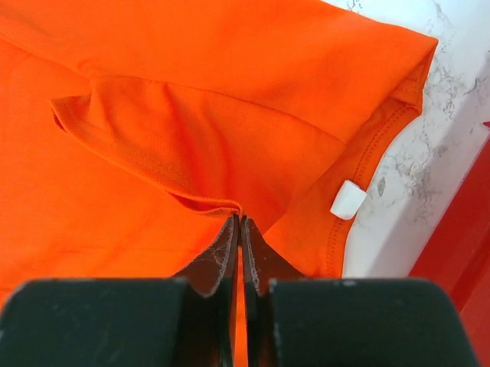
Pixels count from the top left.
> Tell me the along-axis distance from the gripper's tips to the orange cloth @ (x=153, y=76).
approx. 0.11m
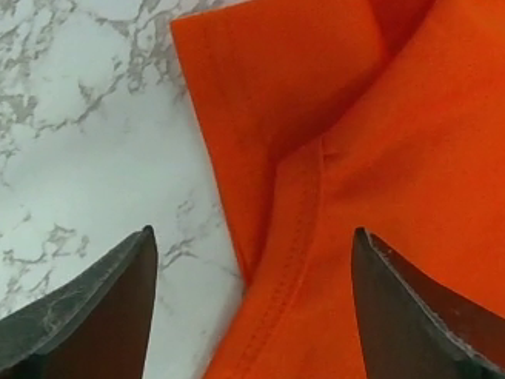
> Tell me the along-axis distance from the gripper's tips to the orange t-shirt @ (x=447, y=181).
approx. 0.05m
